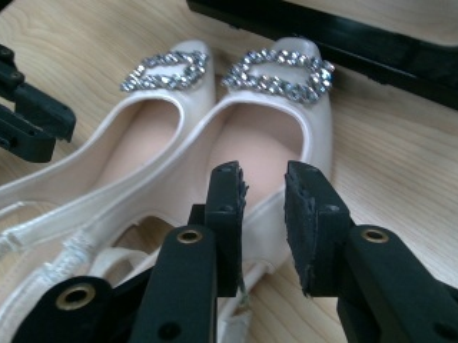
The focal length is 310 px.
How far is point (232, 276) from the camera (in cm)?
7.6
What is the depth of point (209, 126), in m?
0.18
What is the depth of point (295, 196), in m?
0.09
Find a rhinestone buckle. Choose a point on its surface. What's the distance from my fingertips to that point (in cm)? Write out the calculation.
Where the fingertips would meet: at (262, 195), depth ~ 11.2 cm
Rhinestone buckle: at (305, 93), depth ~ 16.0 cm
Forward = object depth - fingertip depth = 16.0 - 11.2 = 4.8 cm
Right of the fingertips ~ 2.6 cm
Down from the fingertips ~ -4.9 cm
Distance = sqrt(forward**2 + right**2 + down**2) = sqrt(4.8**2 + 2.6**2 + (-4.9)**2) = 7.3 cm
